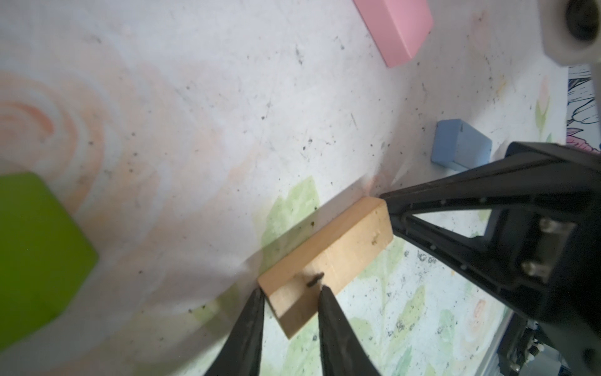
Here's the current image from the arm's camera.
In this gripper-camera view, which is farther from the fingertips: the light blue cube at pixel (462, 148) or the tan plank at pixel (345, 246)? The light blue cube
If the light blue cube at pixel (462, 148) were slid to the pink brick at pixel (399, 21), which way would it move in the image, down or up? Up
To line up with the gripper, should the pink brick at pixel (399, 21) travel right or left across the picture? Left
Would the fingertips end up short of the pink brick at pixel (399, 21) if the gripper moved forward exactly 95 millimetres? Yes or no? No
